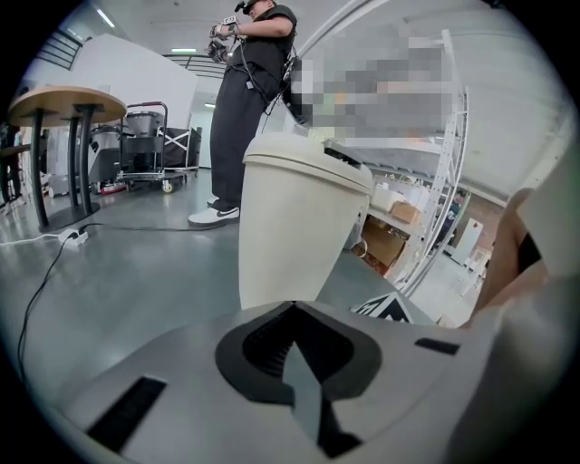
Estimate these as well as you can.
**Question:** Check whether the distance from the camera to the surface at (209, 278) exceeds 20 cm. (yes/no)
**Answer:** yes

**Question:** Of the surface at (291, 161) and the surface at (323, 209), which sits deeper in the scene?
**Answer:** the surface at (323, 209)

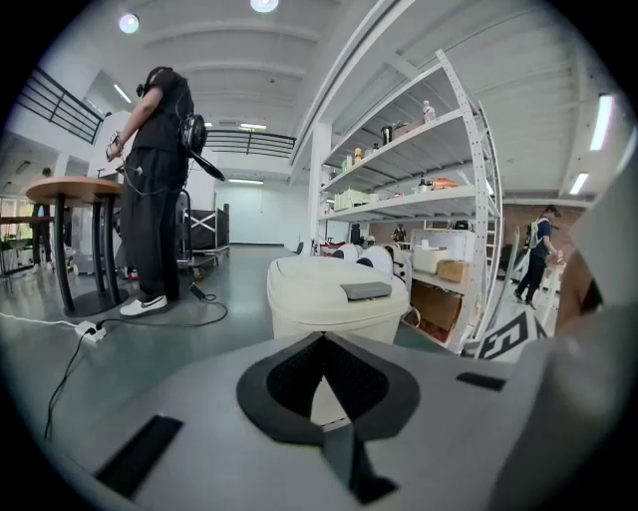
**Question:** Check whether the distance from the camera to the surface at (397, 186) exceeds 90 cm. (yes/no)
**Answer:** yes

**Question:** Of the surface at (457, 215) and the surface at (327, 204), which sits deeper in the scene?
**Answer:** the surface at (327, 204)

